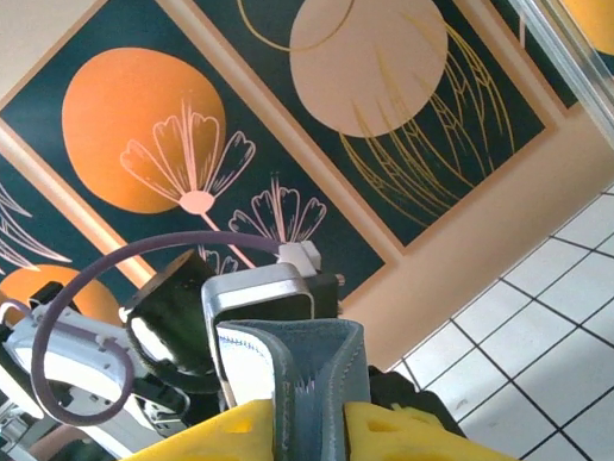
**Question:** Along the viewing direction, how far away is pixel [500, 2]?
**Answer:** 75.8cm.

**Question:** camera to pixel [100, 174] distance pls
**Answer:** 76.8cm.

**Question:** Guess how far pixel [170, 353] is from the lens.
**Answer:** 26.4cm.

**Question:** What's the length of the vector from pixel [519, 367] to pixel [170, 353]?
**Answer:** 45.1cm.

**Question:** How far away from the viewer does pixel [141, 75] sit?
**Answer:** 74.5cm.

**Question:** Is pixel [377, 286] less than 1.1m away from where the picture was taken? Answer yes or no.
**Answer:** Yes.

